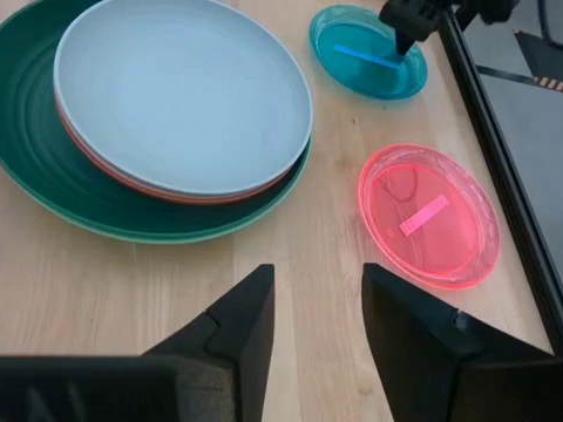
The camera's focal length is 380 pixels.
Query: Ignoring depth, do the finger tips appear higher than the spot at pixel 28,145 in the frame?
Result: No.
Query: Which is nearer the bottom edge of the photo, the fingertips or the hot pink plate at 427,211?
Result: The fingertips are nearer the bottom of the photo than the hot pink plate at 427,211.
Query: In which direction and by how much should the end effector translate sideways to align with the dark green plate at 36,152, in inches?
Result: 7.0 in to the left, approximately.
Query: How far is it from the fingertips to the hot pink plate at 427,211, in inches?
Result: The gap is 11.7 in.
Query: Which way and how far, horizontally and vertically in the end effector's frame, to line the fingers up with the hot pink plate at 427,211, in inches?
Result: The gripper should go 5.3 in to the right and 2.9 in down.
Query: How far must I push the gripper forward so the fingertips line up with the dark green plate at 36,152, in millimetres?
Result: 160 mm in the pointing direction.
